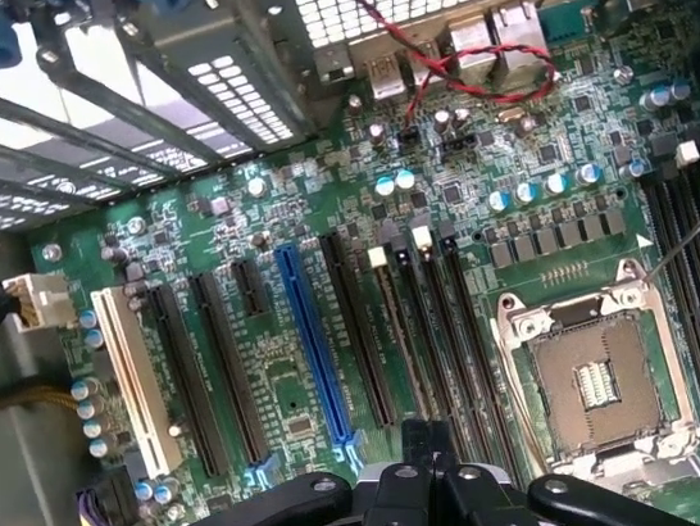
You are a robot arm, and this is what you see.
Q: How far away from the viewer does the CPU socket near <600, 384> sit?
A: Its depth is about 0.227 m.
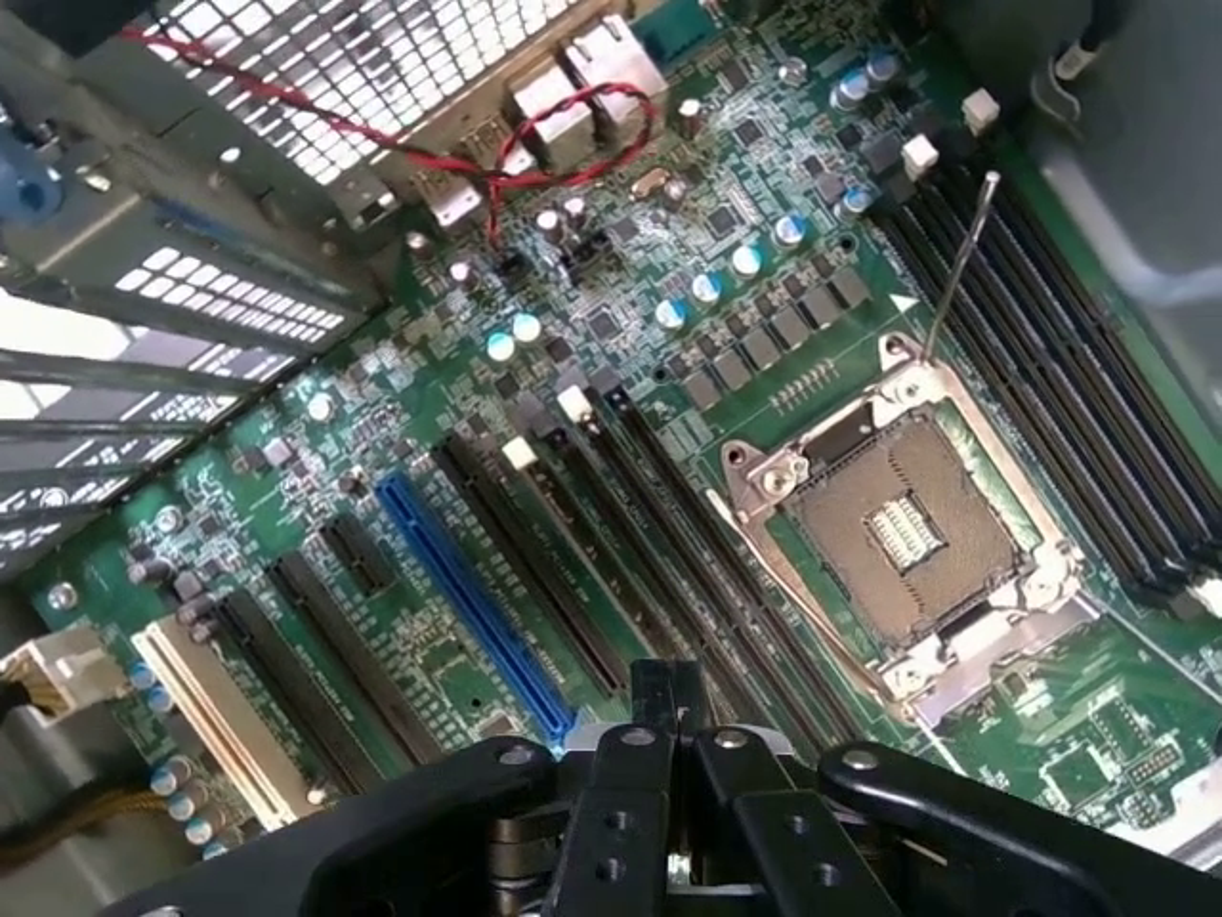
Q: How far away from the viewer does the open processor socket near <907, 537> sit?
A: Its depth is about 0.222 m.
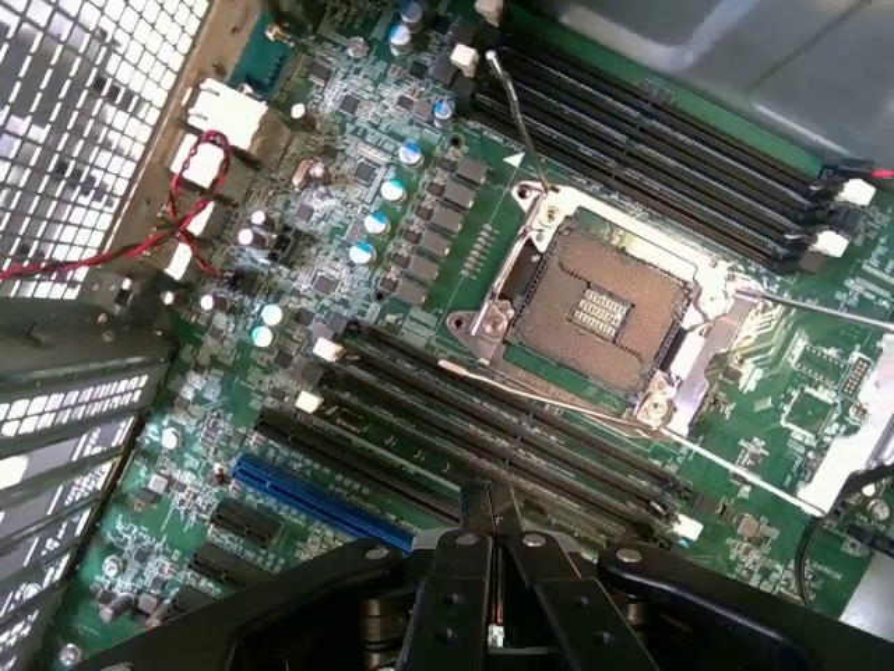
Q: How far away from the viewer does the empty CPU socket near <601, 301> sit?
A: Its depth is about 0.213 m.
